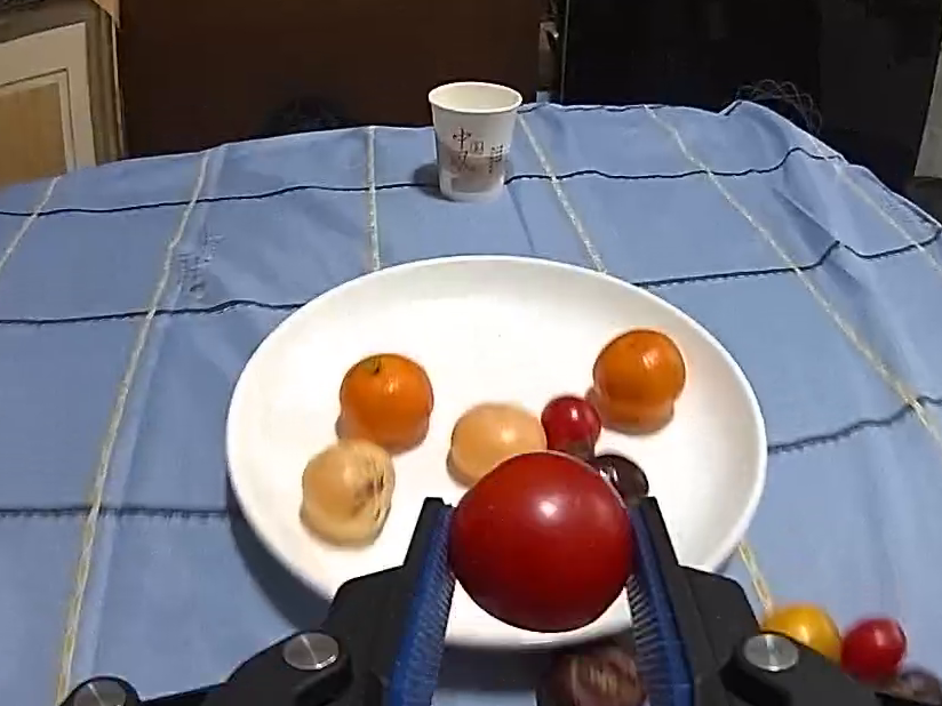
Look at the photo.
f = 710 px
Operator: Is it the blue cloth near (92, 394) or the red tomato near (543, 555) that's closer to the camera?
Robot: red tomato
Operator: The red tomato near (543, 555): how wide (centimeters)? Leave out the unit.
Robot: 2.9
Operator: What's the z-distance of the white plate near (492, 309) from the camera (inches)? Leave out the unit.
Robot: 16.7
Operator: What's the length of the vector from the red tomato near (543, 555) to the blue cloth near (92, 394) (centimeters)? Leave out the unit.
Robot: 36.1
